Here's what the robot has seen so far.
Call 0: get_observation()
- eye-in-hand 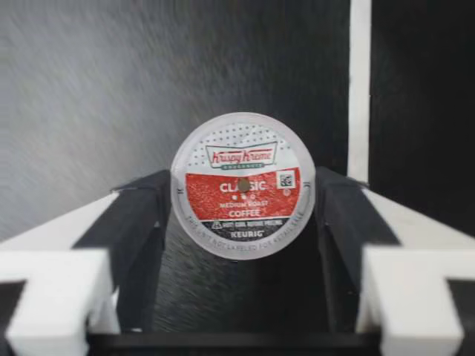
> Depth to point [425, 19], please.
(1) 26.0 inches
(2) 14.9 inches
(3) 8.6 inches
(3)
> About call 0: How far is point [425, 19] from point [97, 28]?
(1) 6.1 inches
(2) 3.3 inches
(1)
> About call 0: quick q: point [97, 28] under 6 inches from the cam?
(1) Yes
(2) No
(2)
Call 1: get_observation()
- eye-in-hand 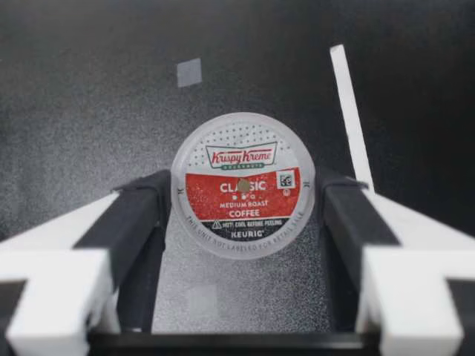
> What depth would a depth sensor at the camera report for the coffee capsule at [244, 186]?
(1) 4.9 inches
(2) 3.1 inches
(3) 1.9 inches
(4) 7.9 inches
(1)
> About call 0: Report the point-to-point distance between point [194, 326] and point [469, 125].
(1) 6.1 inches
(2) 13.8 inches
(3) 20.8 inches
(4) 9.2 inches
(1)
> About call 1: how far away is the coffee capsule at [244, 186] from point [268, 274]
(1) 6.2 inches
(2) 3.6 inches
(1)
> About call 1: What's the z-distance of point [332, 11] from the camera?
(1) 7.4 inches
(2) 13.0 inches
(2)
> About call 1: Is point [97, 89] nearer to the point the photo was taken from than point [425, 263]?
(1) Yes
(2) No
(2)
